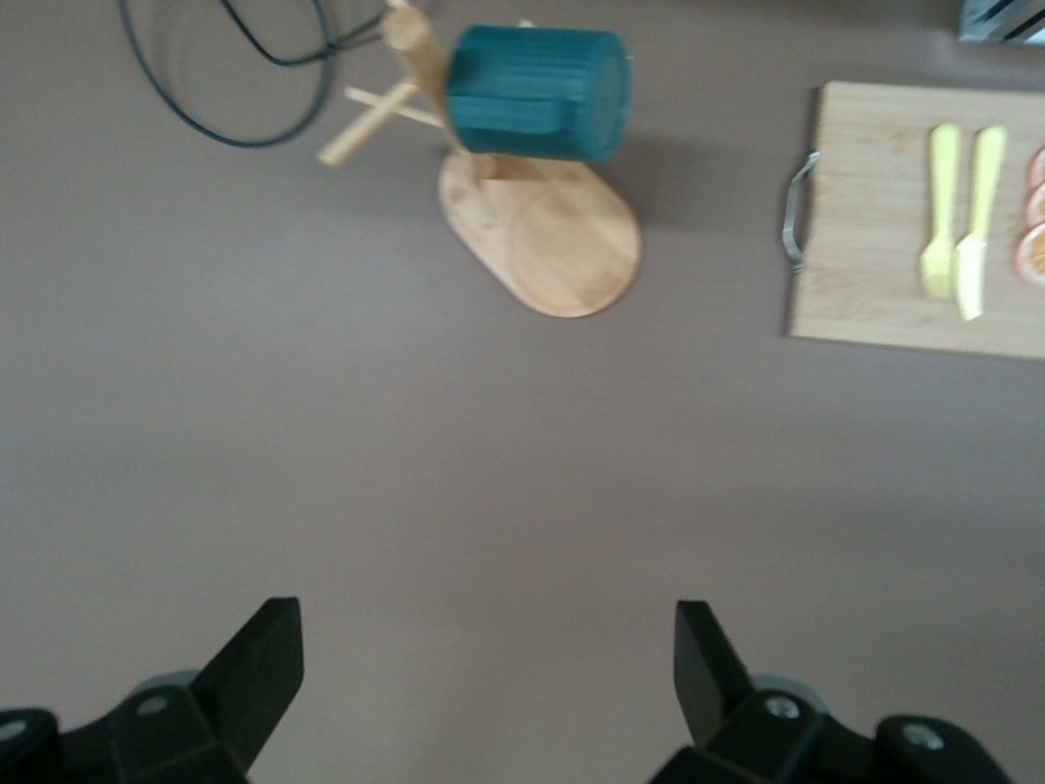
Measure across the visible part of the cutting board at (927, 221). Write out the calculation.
Real size ~ 23.7 cm
Endpoints: (916, 346), (939, 89)
Size in pixels = sqrt((939 - 916)**2 + (346 - 89)**2) = 258 px
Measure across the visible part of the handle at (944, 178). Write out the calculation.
Real size ~ 10.1 cm
Endpoints: (944, 124), (944, 236)
Size in pixels = 236 - 124 = 112 px
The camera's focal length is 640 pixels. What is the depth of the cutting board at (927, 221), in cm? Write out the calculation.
Depth = focal length * real size / size in pixels = 640 * 23.7 / 258 = 58.8 cm
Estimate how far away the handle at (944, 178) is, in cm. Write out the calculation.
Depth = focal length * real size / size in pixels = 640 * 10.1 / 112 = 57.7 cm
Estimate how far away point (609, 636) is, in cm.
66.7
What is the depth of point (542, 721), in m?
0.68
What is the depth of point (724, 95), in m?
0.61
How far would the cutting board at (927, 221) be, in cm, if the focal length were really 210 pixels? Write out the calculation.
Depth = focal length * real size / size in pixels = 210 * 23.7 / 258 = 19.3 cm
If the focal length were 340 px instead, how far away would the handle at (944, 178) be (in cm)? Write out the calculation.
Depth = focal length * real size / size in pixels = 340 * 10.1 / 112 = 30.7 cm
